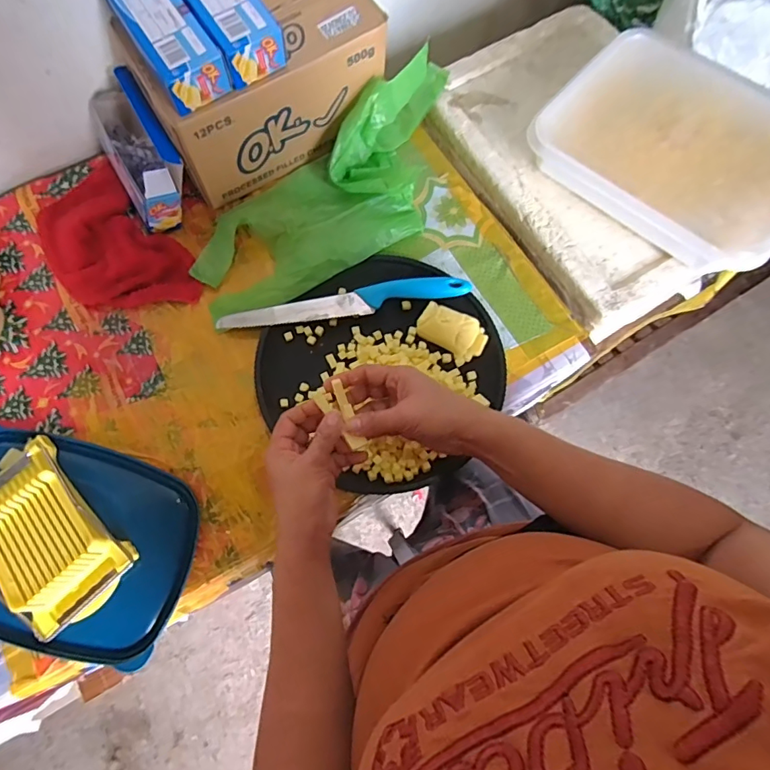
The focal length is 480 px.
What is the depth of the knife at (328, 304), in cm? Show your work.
Edges: (219, 330), (467, 280)
Real size parallel to the image plane ≈ 31.5 cm
Size in the image = sqrt((467 - 219)^2 + (330 - 280)^2) = 253 px
Distance from the camera = focal length * real size / size in the image = 480 * 31.5 / 253 = 59.8 cm
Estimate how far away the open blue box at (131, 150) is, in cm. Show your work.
Edges: (103, 88), (179, 226)
Real size parallel to the image plane ≈ 20.5 cm
Size in the image = sqrt((179 - 103)^2 + (226 - 88)^2) = 158 px
Distance from the camera = focal length * real size / size in the image = 480 * 20.5 / 158 = 62.3 cm
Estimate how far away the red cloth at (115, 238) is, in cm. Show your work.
Edges: (85, 178), (195, 301)
Real size parallel to the image plane ≈ 21.9 cm
Size in the image = sqrt((195 - 85)^2 + (301 - 178)^2) = 165 px
Distance from the camera = focal length * real size / size in the image = 480 * 21.9 / 165 = 63.7 cm
